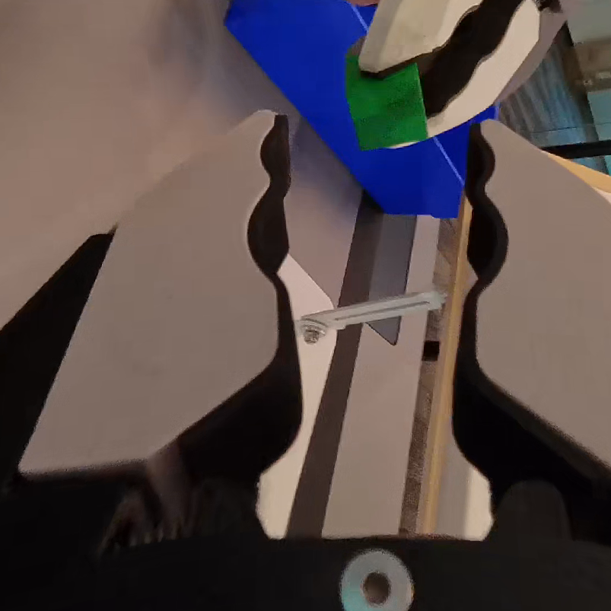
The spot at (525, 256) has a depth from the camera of 8.8 centimetres.
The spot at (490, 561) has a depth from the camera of 5.7 centimetres.
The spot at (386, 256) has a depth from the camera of 59.2 centimetres.
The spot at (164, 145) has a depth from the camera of 35.2 centimetres.
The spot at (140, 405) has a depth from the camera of 7.6 centimetres.
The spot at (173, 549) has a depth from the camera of 6.1 centimetres.
